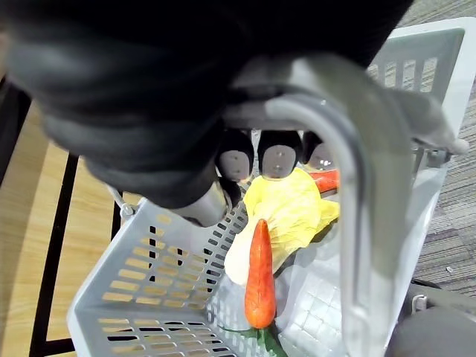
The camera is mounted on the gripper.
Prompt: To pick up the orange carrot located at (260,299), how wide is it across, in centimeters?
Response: I'd put it at 3.1 centimeters.

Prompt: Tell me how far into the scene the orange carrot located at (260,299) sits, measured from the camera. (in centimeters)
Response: The orange carrot located at (260,299) sits about 28.4 centimeters away.

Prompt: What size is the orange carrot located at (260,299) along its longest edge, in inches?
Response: That's around 5.4 inches.

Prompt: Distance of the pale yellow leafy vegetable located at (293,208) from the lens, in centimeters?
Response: 29.8 centimeters or so.

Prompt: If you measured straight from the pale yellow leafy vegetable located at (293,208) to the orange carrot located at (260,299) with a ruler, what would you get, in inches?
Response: They're about 4.8 inches apart.

